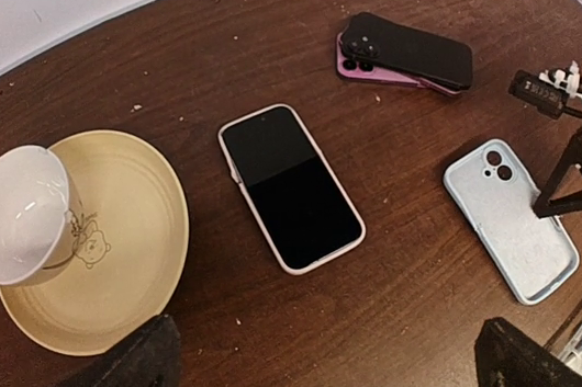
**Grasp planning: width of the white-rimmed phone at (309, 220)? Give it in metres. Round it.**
About 0.08 metres

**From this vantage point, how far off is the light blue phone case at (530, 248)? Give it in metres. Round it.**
About 0.30 metres

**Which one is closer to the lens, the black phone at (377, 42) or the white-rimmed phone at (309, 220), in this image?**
The white-rimmed phone

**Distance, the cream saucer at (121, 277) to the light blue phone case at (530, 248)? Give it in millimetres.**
About 363 millimetres

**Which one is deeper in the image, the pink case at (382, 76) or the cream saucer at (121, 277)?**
The pink case

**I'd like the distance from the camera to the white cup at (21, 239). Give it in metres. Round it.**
About 0.24 metres

